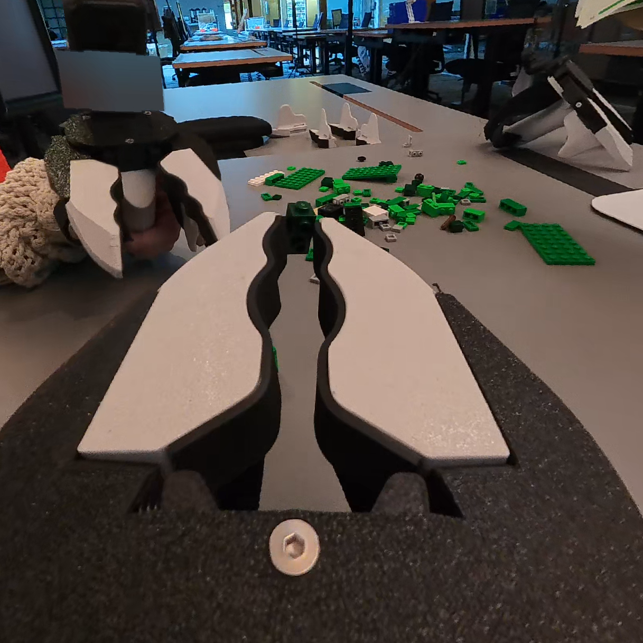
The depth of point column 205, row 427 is 7 cm.
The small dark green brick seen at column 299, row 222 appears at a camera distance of 13 cm.
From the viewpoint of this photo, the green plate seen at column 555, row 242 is 34 cm away.
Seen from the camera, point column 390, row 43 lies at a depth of 394 cm.
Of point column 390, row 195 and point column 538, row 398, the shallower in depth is point column 538, row 398.
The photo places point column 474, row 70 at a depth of 321 cm.
